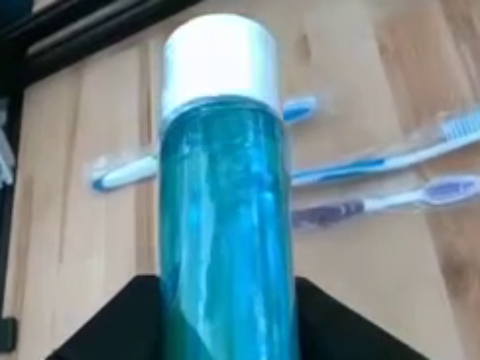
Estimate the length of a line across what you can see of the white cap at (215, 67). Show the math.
Physical size ≈ 2.0 cm
Edges: (164, 73), (275, 60)
Size in pixels = √((275 - 164)² + (73 - 60)²) = 112 px
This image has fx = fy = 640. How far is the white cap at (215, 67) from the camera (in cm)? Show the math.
Distance = focal length × physical size / size in pixels = 640 × 2.0 / 112 = 11.4 cm
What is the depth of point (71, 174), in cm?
52.9
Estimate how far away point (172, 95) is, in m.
0.109
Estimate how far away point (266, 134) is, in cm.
10.3
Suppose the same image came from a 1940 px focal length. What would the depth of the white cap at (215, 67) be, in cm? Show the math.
Distance = focal length × physical size / size in pixels = 1940 × 2.0 / 112 = 34.6 cm
